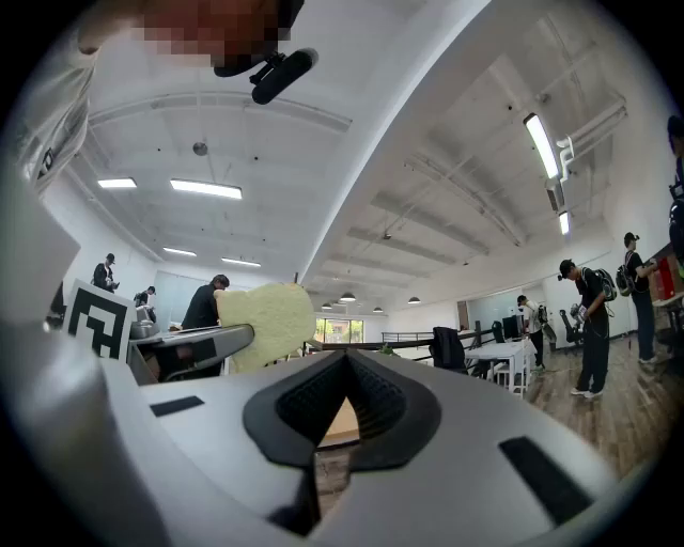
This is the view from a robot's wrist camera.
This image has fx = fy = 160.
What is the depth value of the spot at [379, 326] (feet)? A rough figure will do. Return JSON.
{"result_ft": 24}
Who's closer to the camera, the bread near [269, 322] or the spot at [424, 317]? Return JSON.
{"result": "bread near [269, 322]"}
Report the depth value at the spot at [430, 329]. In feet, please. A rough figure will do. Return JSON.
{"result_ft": 20}
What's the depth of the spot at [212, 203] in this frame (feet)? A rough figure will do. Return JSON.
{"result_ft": 10}
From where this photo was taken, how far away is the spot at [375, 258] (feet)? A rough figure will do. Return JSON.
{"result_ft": 19}
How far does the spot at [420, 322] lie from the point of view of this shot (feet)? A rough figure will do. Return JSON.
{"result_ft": 22}
